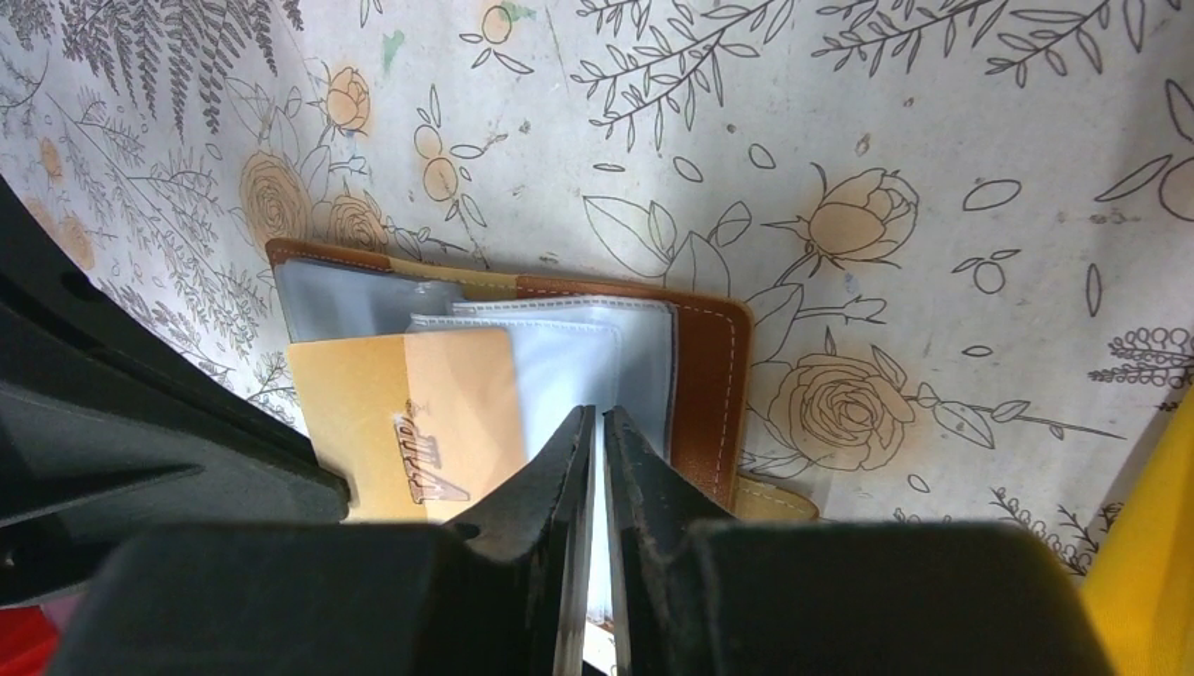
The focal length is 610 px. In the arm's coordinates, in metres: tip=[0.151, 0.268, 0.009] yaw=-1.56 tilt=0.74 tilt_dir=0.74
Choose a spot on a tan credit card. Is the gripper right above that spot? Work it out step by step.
Tan credit card: pixel (409, 397)
Going straight down, the gripper lands at: (614, 408)
Offset right in the picture ≈ -0.045 m
Offset up in the picture ≈ 0.002 m
Picture right, in the arm's axes = (cos(yaw), sin(yaw)) = (cos(-1.56), sin(-1.56)) = (0.011, -1.000)
Picture up, in the arm's axes = (-sin(yaw), cos(yaw)) = (1.000, 0.011)
Move = offset right × picture right + offset up × picture up = -0.045 × (0.011, -1.000) + 0.002 × (1.000, 0.011) = (0.002, 0.045) m
Goal = tip + move = (0.151, 0.268) + (0.002, 0.045) = (0.153, 0.313) m
Distance to move = √(0.002² + 0.045²) = 0.045 m
Lined up (within 0.02 m)? 0.045 ≥ 0.02, so no
